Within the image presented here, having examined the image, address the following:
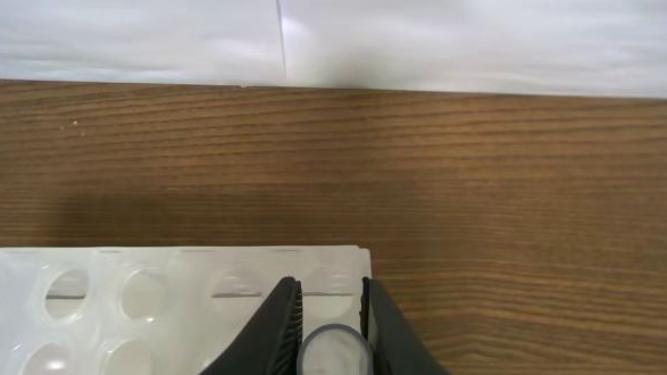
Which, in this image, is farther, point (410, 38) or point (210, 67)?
point (210, 67)

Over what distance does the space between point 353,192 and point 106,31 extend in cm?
19.1

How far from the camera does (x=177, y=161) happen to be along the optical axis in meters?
0.250

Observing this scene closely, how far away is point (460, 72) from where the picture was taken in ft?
0.863

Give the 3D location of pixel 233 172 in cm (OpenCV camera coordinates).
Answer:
(-6.7, -1.0, 24.7)

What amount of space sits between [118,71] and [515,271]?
0.303 meters

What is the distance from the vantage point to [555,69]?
257 millimetres

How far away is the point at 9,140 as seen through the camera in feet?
0.837

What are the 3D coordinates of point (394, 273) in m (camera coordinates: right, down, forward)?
(0.036, 0.051, 0.219)

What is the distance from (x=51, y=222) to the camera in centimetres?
22.9

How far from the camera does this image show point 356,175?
0.247 meters

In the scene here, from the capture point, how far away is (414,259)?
0.223 m

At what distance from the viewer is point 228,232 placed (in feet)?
0.749

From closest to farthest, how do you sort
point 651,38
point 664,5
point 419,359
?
point 419,359
point 664,5
point 651,38

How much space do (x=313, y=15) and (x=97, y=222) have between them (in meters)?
0.185

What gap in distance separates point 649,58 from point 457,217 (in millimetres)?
169

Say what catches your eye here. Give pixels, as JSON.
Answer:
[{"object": "rack", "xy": [184, 318]}, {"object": "clear test tube", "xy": [334, 359]}]

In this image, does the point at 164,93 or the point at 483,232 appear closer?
the point at 483,232
